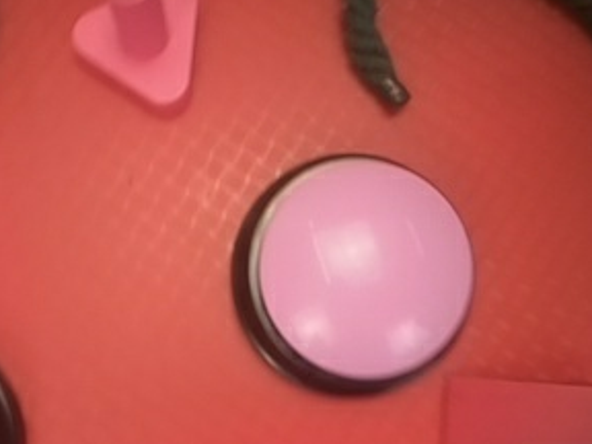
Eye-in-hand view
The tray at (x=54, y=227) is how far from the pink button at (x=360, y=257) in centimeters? 11.6
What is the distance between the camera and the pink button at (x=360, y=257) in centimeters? 22.8
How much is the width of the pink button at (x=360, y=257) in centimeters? 7.7
